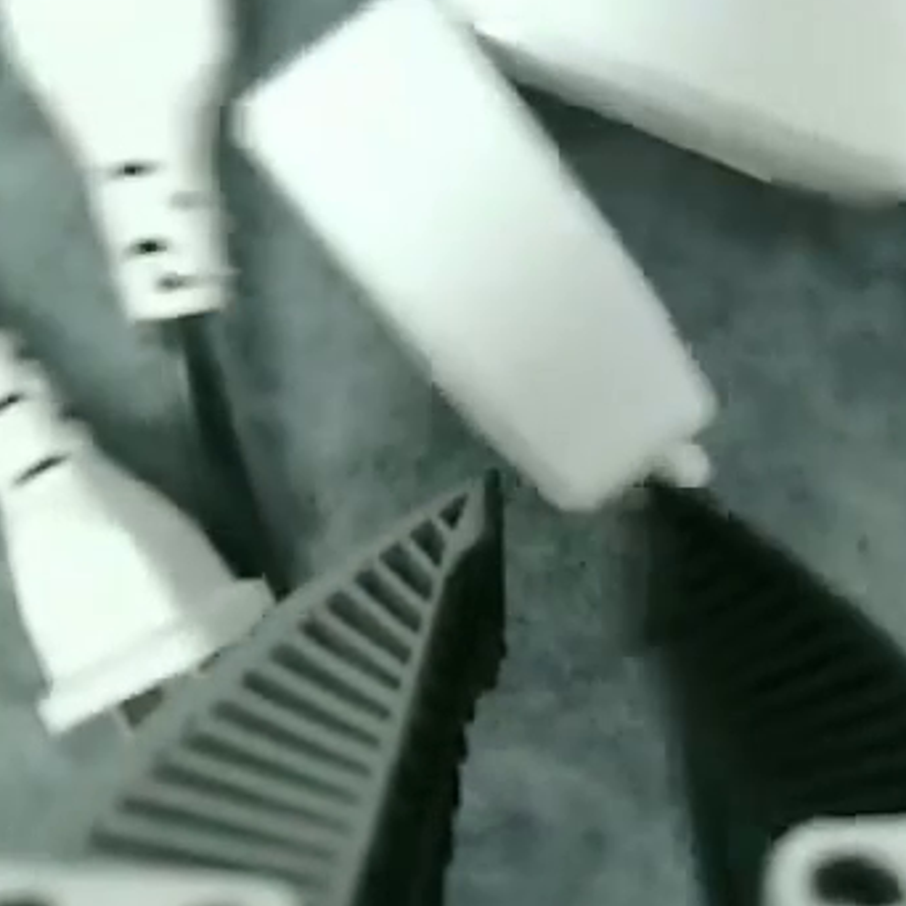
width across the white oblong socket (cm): 2.0
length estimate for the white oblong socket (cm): 4.7
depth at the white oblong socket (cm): 9.9
